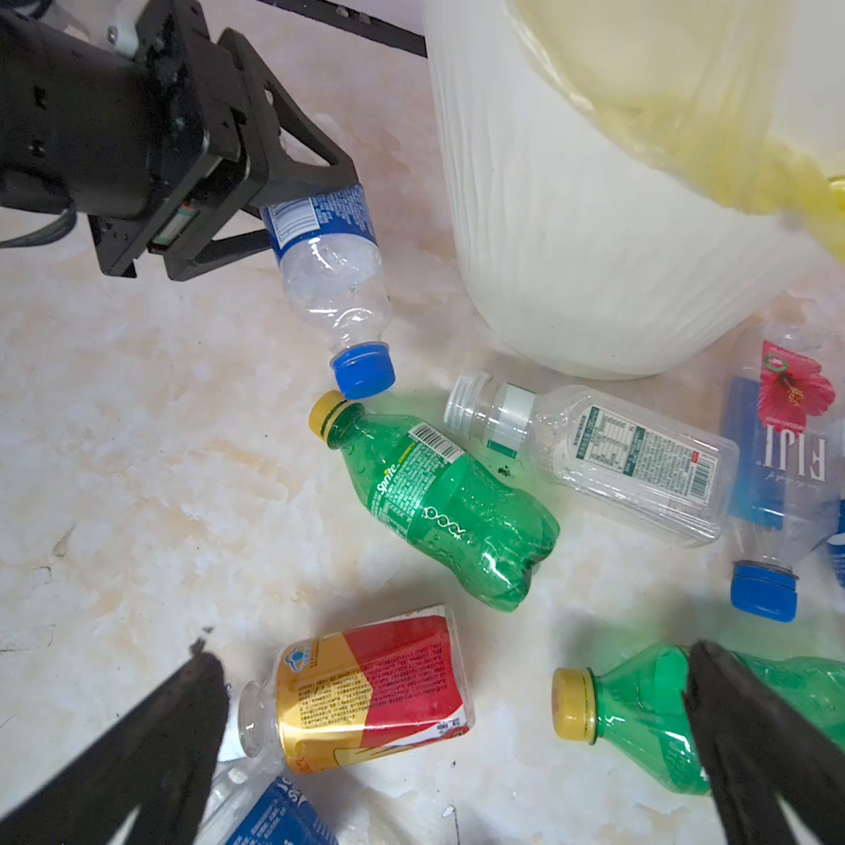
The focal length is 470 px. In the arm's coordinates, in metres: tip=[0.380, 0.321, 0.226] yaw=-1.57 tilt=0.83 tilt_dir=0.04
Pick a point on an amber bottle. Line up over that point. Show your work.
Amber bottle: pixel (377, 688)
Where the gripper would land: (464, 620)
Gap right in the picture ≈ -0.042 m
Gap up in the picture ≈ -0.026 m
Picture right, in the arm's axes = (cos(yaw), sin(yaw)) = (cos(-1.57), sin(-1.57)) = (0.001, -1.000)
Picture up, in the arm's axes = (-sin(yaw), cos(yaw)) = (1.000, 0.001)
Move = gap right · picture right + gap up · picture up = -0.042 · (0.001, -1.000) + (-0.026) · (1.000, 0.001) = (-0.026, 0.042) m
Target = tip + move = (0.380, 0.321) + (-0.026, 0.042) = (0.354, 0.363) m
Distance to move = √((-0.026)² + 0.042²) = 0.049 m
Lined up to begin with (within 0.02 m)? 0.049 ≥ 0.02, so no
